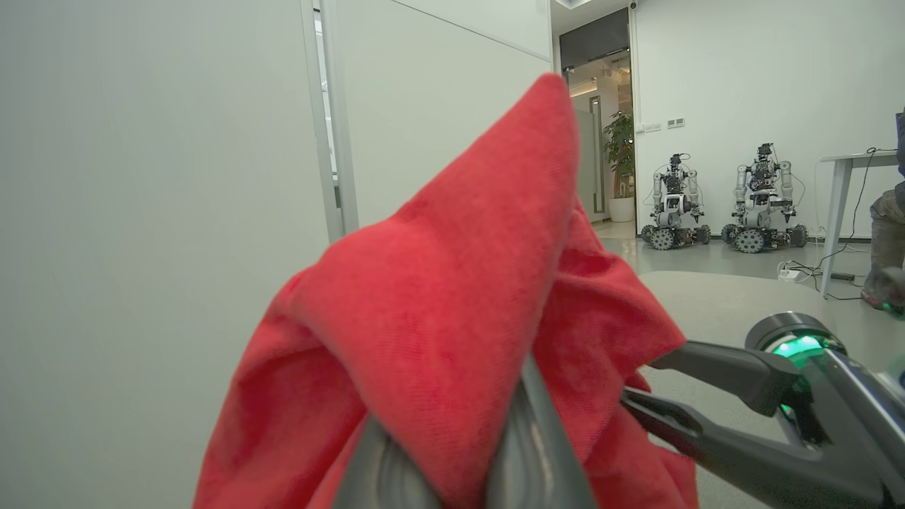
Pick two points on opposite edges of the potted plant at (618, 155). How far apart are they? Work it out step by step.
Physical size ≈ 147.5 cm
Edges: (617, 112), (621, 221)
Size in pixels = √((621 - 617)² + (221 - 112)²) = 109 px
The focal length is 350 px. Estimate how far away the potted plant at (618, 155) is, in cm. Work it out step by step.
Distance = focal length · physical size / size in pixels = 350 · 147.5 / 109 = 473.6 cm
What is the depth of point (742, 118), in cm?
311.1
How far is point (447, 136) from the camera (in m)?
1.064
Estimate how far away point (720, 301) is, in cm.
86.3
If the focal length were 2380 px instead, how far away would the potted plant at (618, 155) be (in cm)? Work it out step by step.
Distance = focal length · physical size / size in pixels = 2380 · 147.5 / 109 = 3220.6 cm
